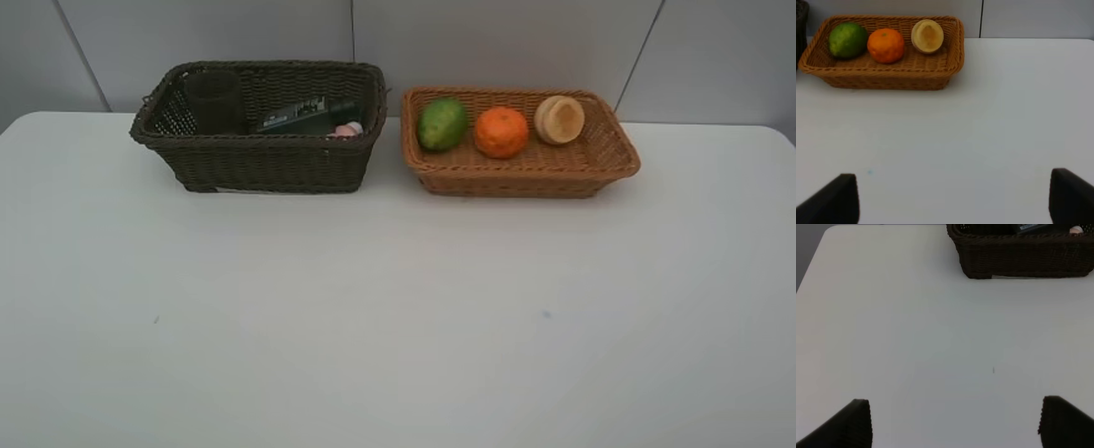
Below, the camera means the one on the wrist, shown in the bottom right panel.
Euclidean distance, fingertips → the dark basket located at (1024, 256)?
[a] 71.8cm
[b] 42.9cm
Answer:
[b] 42.9cm
